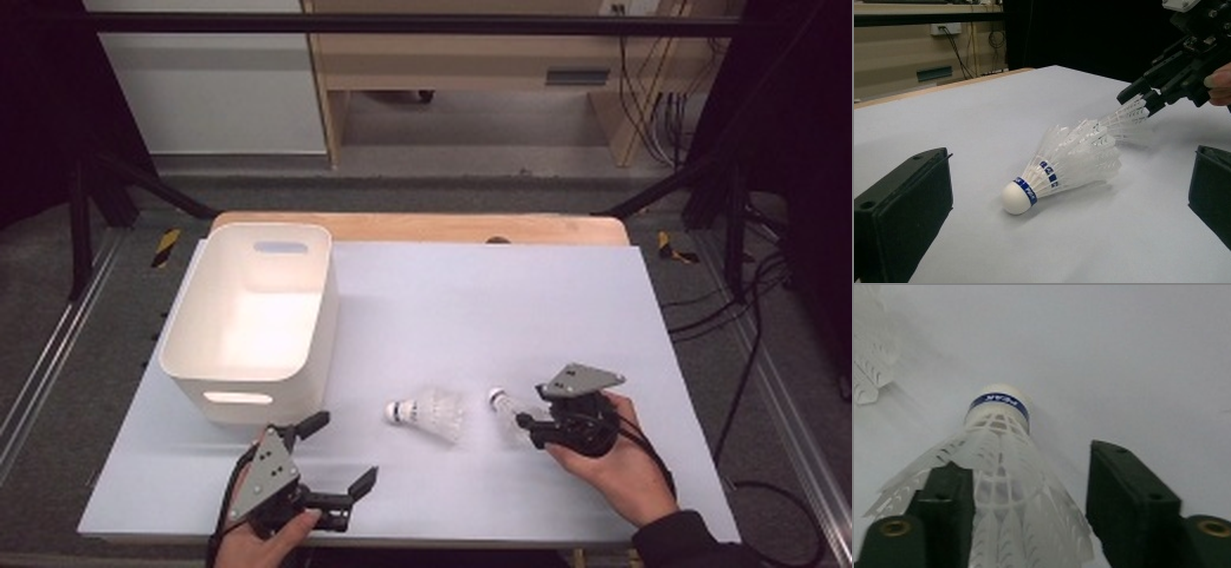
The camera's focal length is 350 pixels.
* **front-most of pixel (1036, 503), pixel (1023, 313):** Pixel (1036, 503).
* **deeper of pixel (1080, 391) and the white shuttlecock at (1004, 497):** Pixel (1080, 391).
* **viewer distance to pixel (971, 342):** 18.6 cm.
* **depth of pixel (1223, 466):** 16.8 cm.
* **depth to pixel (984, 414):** 12.8 cm.
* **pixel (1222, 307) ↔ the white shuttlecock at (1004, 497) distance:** 19.7 cm.
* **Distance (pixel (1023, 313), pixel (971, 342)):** 3.8 cm.
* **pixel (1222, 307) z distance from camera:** 23.3 cm.
